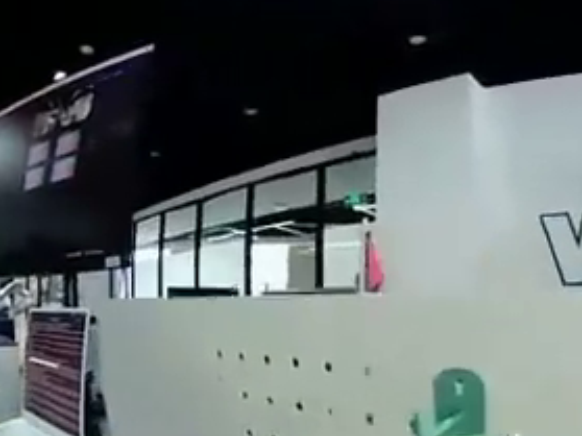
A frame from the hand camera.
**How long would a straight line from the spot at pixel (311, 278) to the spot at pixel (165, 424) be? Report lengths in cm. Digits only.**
400.3

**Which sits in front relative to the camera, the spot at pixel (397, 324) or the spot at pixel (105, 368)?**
spot at pixel (397, 324)

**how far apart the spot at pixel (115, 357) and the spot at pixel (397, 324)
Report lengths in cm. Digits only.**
35.7

